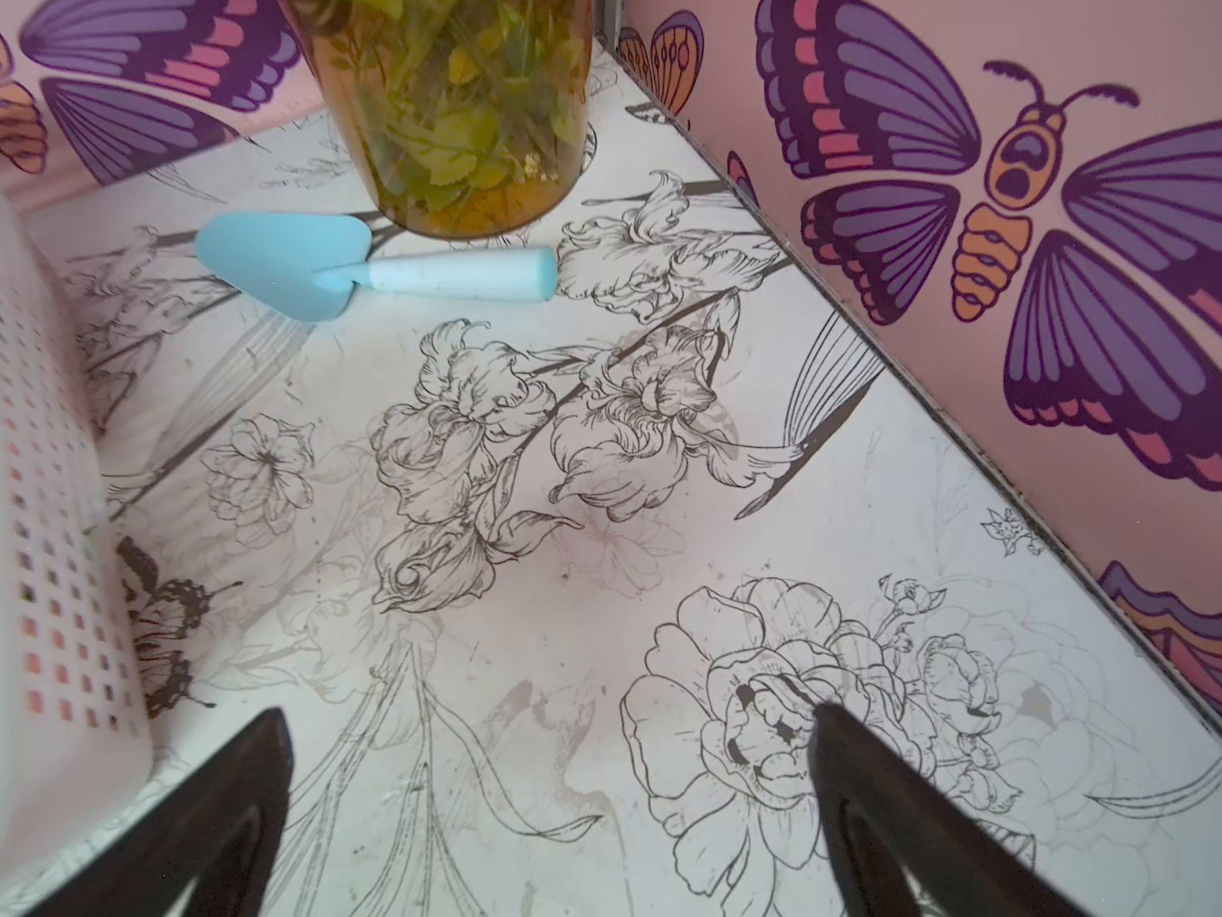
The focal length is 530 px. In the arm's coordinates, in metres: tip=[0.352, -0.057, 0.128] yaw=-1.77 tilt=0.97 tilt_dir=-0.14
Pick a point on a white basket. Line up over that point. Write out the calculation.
White basket: pixel (24, 781)
Spot straight below the gripper: (577, 748)
Gap right in the image ≈ -0.119 m
Gap up in the image ≈ -0.008 m
Image right, in the arm's axes = (cos(yaw), sin(yaw)) = (cos(-1.77), sin(-1.77)) = (-0.198, -0.980)
Image up, in the arm's axes = (-sin(yaw), cos(yaw)) = (0.980, -0.198)
Move = gap right · image right + gap up · image up = -0.119 · (-0.198, -0.980) + (-0.008) · (0.980, -0.198) = (0.016, 0.118) m
New position = tip + move = (0.352, -0.057) + (0.016, 0.118) = (0.368, 0.061) m
Distance to move = √(0.016² + 0.118²) = 0.119 m
Lined up before the move (within 0.02 m)? 0.119 ≥ 0.02, so no
